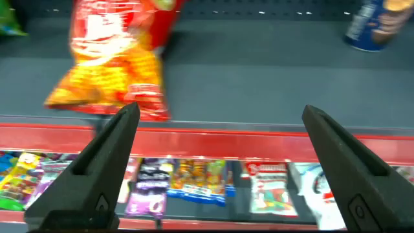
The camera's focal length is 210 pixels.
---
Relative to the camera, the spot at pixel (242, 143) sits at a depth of 25cm.
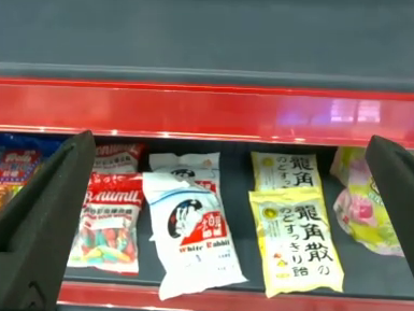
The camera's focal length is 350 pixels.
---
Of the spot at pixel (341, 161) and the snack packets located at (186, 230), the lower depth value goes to the snack packets located at (186, 230).
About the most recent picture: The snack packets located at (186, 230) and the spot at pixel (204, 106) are 32cm apart.
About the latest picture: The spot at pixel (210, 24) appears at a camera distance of 29cm.
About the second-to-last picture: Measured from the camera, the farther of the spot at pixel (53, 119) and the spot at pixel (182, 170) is the spot at pixel (182, 170).
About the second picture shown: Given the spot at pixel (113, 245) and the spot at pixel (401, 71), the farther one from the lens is the spot at pixel (113, 245).
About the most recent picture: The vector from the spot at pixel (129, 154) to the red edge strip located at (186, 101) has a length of 43cm.
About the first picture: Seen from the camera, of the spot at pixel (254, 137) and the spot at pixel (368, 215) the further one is the spot at pixel (254, 137).
